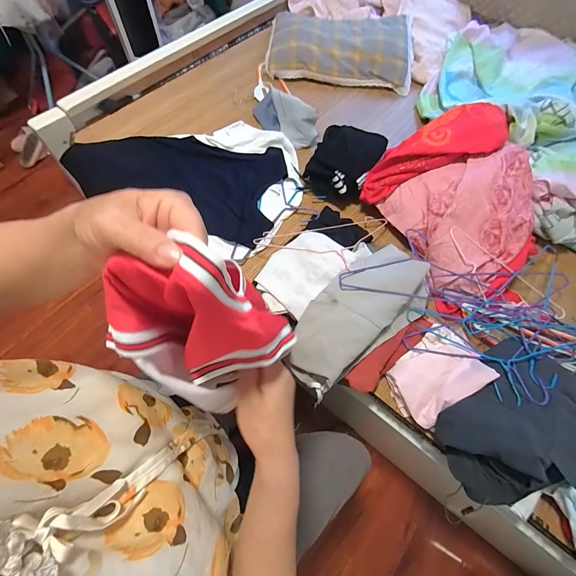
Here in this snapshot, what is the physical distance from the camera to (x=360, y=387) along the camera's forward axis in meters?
0.619

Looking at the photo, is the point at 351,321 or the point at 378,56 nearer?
the point at 351,321

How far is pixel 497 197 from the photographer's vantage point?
2.420 feet

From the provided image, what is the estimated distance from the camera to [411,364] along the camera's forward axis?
2.161ft

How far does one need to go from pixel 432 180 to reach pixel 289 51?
718 millimetres

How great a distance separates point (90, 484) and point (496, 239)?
885 mm

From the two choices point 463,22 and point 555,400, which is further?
point 463,22

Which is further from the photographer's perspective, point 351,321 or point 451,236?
point 451,236

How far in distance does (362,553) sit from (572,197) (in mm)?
1122

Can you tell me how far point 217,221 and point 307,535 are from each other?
0.701 m

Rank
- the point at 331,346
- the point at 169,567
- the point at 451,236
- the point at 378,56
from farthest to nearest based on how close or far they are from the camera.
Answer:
the point at 378,56
the point at 451,236
the point at 331,346
the point at 169,567

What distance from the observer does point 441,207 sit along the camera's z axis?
2.525ft

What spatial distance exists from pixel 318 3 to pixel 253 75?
58.1 cm

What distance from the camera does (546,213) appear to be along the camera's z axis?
787 mm

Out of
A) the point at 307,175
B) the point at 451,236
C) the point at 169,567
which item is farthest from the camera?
the point at 307,175

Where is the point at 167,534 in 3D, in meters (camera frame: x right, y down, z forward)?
(-0.100, 0.205, 0.254)

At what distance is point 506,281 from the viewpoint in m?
0.747

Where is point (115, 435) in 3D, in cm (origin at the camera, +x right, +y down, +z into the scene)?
(-15.7, 13.5, 27.9)

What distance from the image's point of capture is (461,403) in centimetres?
57.8

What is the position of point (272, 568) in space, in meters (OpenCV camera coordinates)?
(-0.015, 0.264, 0.288)

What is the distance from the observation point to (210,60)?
1124 mm

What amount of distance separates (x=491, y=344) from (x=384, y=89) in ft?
3.155

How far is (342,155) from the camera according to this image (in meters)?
0.858
